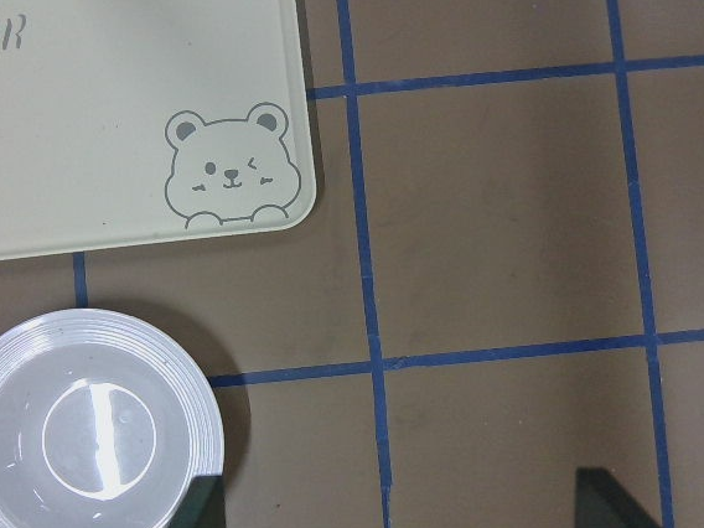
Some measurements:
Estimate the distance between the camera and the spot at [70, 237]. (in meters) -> 0.490
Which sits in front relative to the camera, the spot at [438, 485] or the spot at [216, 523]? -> spot at [216, 523]
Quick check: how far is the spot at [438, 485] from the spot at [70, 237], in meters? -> 0.377
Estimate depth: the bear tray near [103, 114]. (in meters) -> 0.495
